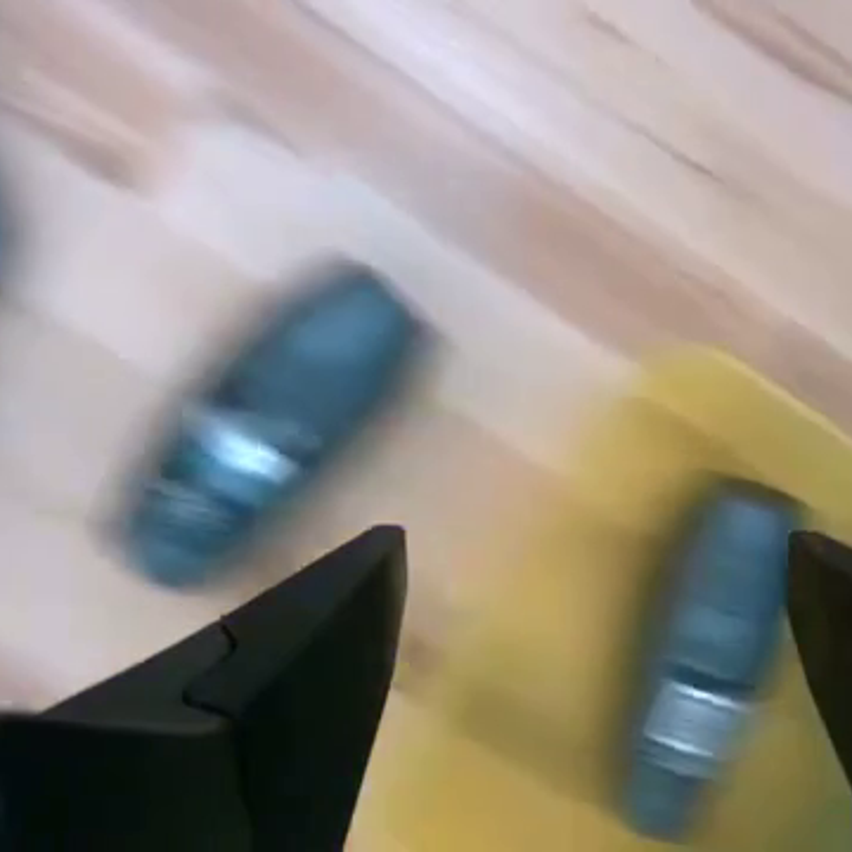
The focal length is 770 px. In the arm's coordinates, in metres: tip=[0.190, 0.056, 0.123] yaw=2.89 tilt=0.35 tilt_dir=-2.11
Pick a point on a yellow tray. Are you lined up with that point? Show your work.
Yellow tray: pixel (500, 784)
Going straight down, the gripper lands at: (513, 477)
Gap right in the picture ~ -0.004 m
Gap up in the picture ~ -0.099 m
Picture right, in the arm's axes = (cos(yaw), sin(yaw)) = (cos(2.89), sin(2.89)) = (-0.969, 0.249)
Picture up, in the arm's axes = (-sin(yaw), cos(yaw)) = (-0.249, -0.969)
Move = gap right * picture right + gap up * picture up = -0.004 * (-0.969, 0.249) + (-0.099) * (-0.249, -0.969) = (0.029, 0.095) m
Goal = tip + move = (0.190, 0.056) + (0.029, 0.095) = (0.219, 0.151) m
Distance to move = sqrt(0.029**2 + 0.095**2) = 0.099 m
Lined up (within 0.02 m)? 0.099 >= 0.02, so no
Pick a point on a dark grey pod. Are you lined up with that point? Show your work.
Dark grey pod: pixel (311, 377)
Going straight down, the gripper lands at: (513, 477)
Gap right in the picture ~ -0.058 m
Gap up in the picture ~ 0.030 m
Picture right, in the arm's axes = (cos(yaw), sin(yaw)) = (cos(2.89), sin(2.89)) = (-0.969, 0.249)
Picture up, in the arm's axes = (-sin(yaw), cos(yaw)) = (-0.249, -0.969)
Move = gap right * picture right + gap up * picture up = -0.058 * (-0.969, 0.249) + 0.030 * (-0.249, -0.969) = (0.049, -0.044) m
Goal = tip + move = (0.190, 0.056) + (0.049, -0.044) = (0.239, 0.012) m
Distance to move = sqrt(0.049**2 + (-0.044)**2) = 0.066 m
Lined up (within 0.02 m)? 0.066 >= 0.02, so no
